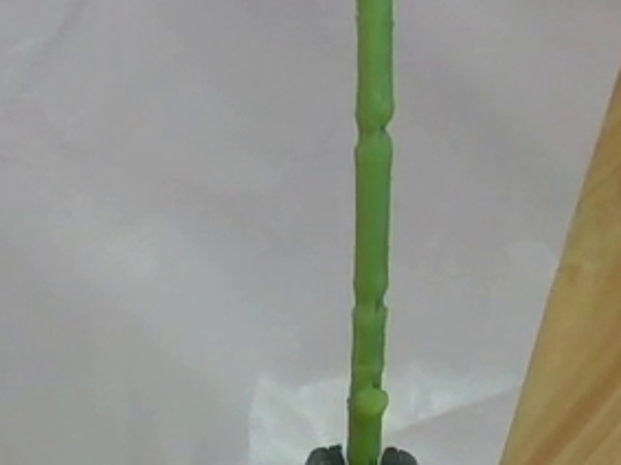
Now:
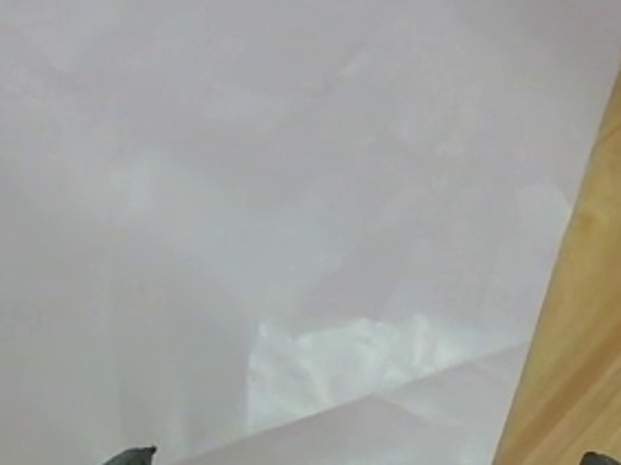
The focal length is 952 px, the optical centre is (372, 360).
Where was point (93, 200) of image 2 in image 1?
[103, 261]
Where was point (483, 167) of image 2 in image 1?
[473, 223]
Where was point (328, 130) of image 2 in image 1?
[324, 191]
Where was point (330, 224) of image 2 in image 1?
[327, 280]
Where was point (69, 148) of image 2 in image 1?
[80, 213]
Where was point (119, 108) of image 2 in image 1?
[127, 175]
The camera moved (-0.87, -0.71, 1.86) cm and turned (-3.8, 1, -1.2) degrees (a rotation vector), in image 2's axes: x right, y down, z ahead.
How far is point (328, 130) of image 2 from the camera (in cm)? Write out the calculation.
Same point in image 1: (324, 191)
Lens distortion: small
Corrected for the turn = (324, 191) rotated by (3.8, -1, 1.2) degrees = (311, 124)
Parallax in x = 311 − 328 = -17 px
Pixels from centre = 311 − 372 = -61 px
Depth = (focal length × move right − pixels from centre × move ahead) / parallax = (952 × (-0.87) − (-61) × 1.86) / (-17) = (-828.24 − (-113.46)) / (-17) = -714.78 / (-17) = 42.0 cm
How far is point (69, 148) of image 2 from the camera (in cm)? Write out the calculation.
Same point in image 1: (80, 213)
Lens distortion: small
Corrected for the turn = (80, 213) rotated by (3.8, -1, 1.2) degrees = (62, 140)
Parallax in y = 140 − 148 = -8 px, too small to triangulate
Depth by eye ≈ 39.2 cm
